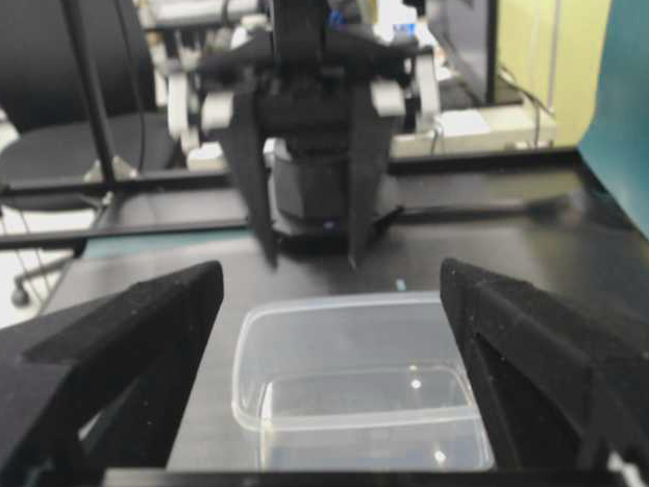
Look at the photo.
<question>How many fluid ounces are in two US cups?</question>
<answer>16 fluid ounces</answer>
<question>Can you tell how far the container @ column 303, row 346 is from the camera?</question>
<answer>Roughly 544 mm from the viewpoint.</answer>
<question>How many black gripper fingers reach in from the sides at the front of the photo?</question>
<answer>There are two gripper fingers.</answer>
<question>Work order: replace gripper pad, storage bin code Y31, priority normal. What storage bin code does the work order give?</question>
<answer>Y31</answer>
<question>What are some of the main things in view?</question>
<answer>Clear container, black gripper fingers, robot equipment, office chair</answer>
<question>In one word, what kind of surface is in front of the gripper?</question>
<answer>Table</answer>
